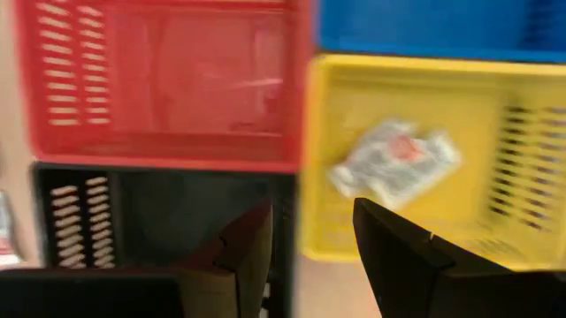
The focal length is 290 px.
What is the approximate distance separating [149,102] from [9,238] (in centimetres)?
16.2

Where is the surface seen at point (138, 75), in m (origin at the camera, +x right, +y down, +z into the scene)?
(-0.103, -0.060, 0.201)

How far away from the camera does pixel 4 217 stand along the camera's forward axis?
0.731 ft

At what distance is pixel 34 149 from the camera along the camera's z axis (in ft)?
0.509

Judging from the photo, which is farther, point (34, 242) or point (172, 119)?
point (34, 242)

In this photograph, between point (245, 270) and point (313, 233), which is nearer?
point (245, 270)

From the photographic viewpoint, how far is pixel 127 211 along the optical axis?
218mm

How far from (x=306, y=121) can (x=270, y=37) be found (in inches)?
3.14

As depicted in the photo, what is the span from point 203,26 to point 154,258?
0.583 feet

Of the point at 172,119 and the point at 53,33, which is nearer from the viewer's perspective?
the point at 53,33

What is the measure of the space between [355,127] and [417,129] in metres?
0.044

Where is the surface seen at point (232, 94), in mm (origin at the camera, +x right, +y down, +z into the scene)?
(-36, -47, 201)

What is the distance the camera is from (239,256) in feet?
0.206

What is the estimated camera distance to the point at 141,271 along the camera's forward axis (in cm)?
3.5

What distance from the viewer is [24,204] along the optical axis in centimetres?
22.1

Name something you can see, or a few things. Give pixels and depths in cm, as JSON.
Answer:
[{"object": "packet", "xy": [394, 162], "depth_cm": 19.2}]

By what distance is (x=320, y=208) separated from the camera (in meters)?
0.208

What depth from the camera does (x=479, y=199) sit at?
8.20 inches
